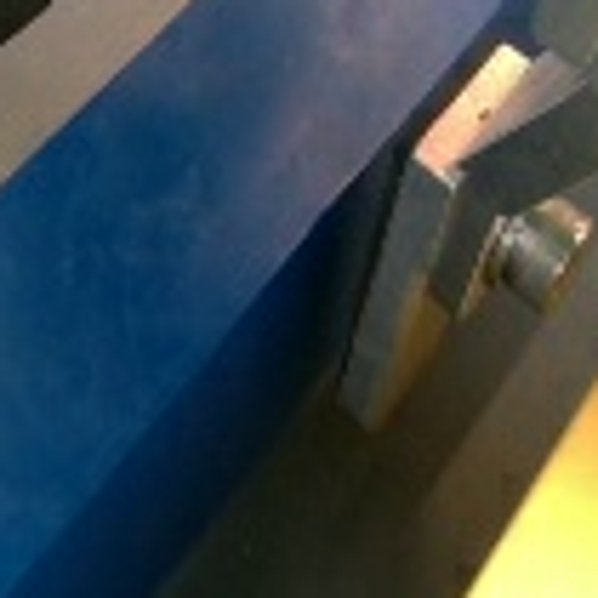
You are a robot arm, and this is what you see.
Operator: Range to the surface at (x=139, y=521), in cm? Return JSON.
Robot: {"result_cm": 11.8}
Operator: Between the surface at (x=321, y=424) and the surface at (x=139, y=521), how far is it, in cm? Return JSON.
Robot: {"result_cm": 4.4}
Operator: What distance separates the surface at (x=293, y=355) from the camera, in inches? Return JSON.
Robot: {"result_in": 5.5}
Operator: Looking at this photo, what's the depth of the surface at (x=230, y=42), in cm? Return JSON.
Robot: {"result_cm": 14.0}
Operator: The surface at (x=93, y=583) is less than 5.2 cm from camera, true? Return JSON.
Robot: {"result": false}
